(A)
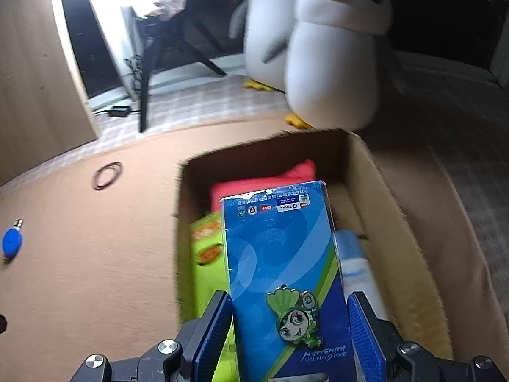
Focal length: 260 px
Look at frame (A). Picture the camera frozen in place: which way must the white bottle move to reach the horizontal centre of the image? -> Left
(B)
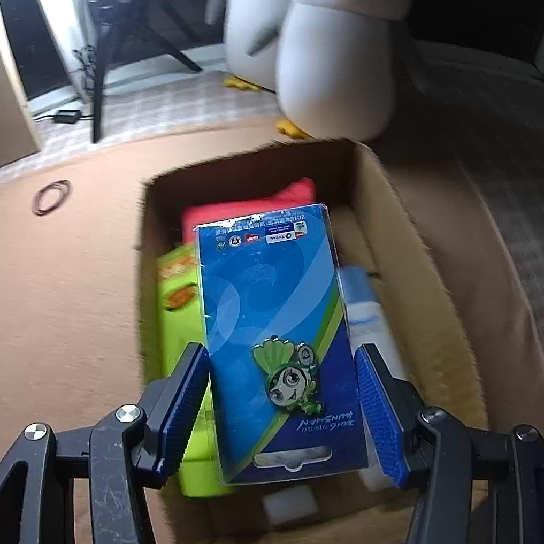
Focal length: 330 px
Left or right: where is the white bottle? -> Right
